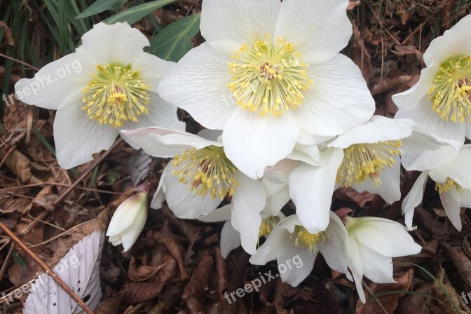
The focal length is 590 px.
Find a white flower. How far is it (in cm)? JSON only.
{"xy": [270, 69], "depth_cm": 23.5}
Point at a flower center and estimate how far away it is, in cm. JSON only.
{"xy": [268, 77], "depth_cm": 23.4}
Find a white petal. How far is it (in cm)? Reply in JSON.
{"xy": [237, 10], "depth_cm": 22.4}
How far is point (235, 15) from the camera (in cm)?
22.5
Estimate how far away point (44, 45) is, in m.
0.318
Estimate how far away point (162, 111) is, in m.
0.256
